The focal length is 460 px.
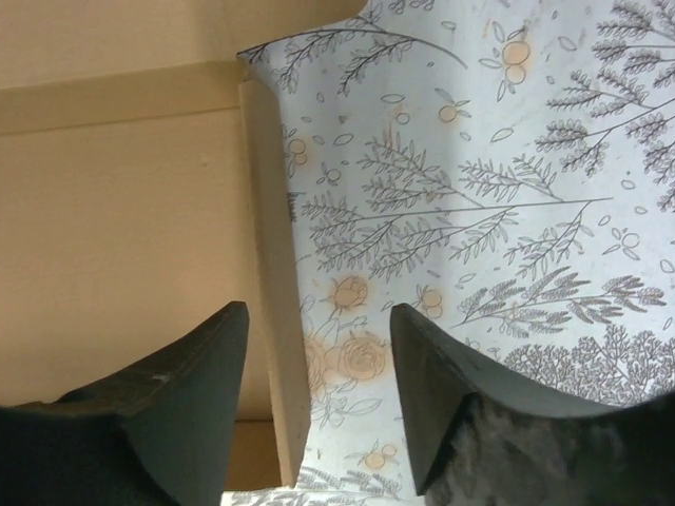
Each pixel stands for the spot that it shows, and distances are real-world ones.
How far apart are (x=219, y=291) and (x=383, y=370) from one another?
0.10 meters

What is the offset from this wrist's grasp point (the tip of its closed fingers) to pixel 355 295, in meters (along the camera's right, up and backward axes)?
(0.016, -0.004, -0.105)

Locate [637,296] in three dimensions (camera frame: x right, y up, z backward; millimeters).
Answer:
(160, -23, -247)

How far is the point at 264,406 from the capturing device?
26.6cm

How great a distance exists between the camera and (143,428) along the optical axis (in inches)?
2.54

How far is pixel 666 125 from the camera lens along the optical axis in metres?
0.23

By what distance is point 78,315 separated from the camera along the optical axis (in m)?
0.26

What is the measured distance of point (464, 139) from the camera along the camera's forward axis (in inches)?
9.27

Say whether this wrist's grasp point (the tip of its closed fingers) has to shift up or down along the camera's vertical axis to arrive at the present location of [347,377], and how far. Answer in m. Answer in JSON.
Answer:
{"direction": "down", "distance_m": 0.053}

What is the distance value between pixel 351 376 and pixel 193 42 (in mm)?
189

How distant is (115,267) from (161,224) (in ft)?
0.13

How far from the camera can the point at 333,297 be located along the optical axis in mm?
255

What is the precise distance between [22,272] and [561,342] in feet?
1.02

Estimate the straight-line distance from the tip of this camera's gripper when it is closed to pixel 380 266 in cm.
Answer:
10.7

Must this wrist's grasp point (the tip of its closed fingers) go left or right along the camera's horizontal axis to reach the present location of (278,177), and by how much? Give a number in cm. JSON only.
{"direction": "left", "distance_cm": 2.3}

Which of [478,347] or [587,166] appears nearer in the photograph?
[587,166]

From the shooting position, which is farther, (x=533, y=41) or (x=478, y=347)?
(x=478, y=347)

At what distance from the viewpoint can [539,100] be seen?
0.755 feet

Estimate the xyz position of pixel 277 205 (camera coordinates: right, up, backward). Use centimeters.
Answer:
(-2.9, 2.3, -22.1)

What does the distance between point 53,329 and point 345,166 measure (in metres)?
0.20

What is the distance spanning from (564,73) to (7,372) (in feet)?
1.18

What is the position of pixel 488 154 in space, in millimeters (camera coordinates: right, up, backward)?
(77, 50, -236)

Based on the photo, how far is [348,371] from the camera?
26.4 centimetres

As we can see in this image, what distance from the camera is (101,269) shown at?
0.840 ft
